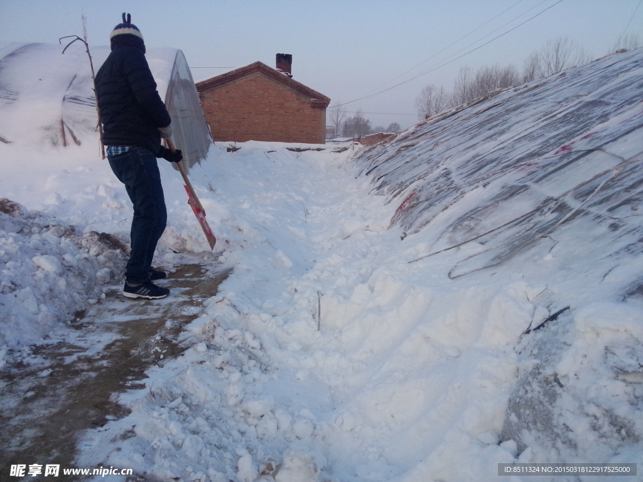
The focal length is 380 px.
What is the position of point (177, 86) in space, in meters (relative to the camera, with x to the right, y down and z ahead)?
(-2.91, -3.12, 7.62)

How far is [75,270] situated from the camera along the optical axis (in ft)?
9.30

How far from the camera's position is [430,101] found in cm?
4531

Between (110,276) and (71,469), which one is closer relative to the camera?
(71,469)

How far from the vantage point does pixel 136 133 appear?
9.00ft

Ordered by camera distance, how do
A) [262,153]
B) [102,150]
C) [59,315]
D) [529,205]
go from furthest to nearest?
1. [262,153]
2. [102,150]
3. [529,205]
4. [59,315]

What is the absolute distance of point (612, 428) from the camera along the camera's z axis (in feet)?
4.22

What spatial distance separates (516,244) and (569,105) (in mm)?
4011

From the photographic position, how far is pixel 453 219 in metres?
3.58

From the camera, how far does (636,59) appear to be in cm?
639

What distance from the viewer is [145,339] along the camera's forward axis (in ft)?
7.61

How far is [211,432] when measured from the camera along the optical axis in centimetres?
174

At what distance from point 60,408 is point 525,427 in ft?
6.50

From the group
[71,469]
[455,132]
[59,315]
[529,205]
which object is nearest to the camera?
[71,469]

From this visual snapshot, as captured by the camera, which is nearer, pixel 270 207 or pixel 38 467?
pixel 38 467

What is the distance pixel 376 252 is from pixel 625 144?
2280mm

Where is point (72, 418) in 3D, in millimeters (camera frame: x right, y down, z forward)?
(-1077, 767, 1635)

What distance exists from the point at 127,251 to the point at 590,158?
4104 millimetres

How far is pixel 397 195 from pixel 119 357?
4.42 m

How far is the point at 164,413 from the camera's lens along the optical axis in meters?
1.70

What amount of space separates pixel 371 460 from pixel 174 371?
1.11 metres

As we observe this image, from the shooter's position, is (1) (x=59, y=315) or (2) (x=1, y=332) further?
(1) (x=59, y=315)

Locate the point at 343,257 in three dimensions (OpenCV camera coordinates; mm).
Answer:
(236, 170, 4000)
